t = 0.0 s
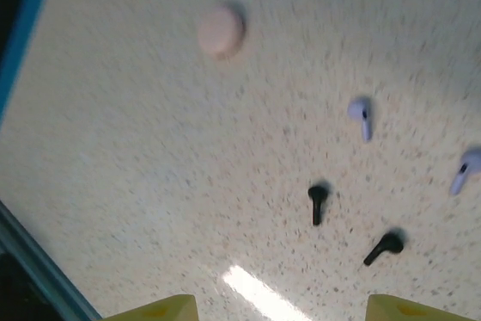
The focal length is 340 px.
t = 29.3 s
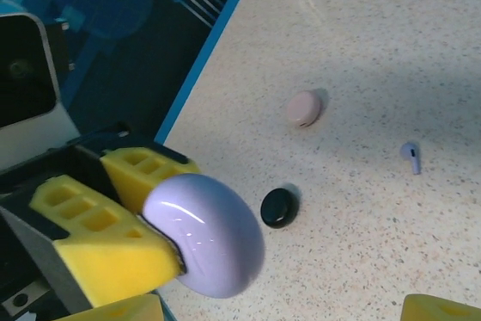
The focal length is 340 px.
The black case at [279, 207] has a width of 4.6 centimeters.
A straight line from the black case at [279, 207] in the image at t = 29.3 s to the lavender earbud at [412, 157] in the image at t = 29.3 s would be 15.5 centimeters long.
